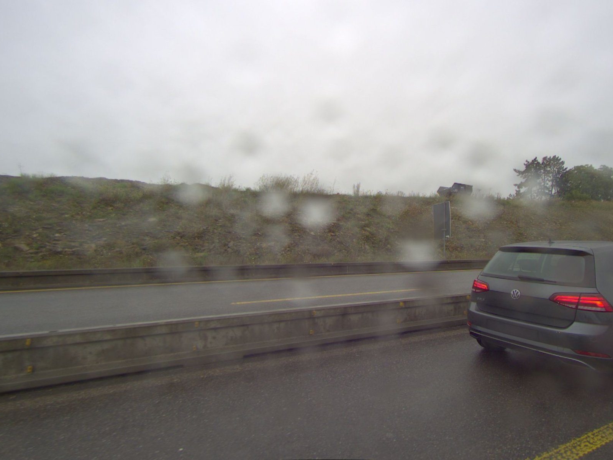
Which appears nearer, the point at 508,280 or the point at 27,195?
the point at 508,280

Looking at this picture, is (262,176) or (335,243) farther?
(262,176)

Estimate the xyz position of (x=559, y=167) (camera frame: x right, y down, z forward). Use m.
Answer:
(48.22, -11.49, 69.14)

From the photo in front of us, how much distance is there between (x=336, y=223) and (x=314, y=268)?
11.2 meters

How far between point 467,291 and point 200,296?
6.17 m

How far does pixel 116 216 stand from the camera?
19013 mm

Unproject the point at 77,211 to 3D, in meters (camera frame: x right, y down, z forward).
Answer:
(-10.80, -0.84, 18.63)

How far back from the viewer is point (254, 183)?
87.6 ft

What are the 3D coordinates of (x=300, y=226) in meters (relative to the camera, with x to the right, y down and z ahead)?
(-0.32, -0.19, 23.03)

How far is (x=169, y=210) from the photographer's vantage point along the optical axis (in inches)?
818

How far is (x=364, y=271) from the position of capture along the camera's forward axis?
14325 mm

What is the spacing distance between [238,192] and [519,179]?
6512cm

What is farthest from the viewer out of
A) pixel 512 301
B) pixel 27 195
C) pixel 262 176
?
pixel 262 176

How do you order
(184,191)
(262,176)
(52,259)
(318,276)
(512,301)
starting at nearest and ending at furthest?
1. (512,301)
2. (318,276)
3. (52,259)
4. (184,191)
5. (262,176)

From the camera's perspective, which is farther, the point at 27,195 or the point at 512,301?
the point at 27,195

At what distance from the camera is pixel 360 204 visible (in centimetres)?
2874

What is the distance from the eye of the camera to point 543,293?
3325mm

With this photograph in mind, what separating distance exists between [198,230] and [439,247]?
52.1ft

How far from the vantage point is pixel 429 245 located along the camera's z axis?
24.8 m

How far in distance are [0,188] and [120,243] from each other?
6.96m

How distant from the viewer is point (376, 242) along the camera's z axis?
23742 mm

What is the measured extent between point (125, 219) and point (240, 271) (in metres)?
9.41

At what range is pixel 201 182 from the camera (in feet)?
80.7
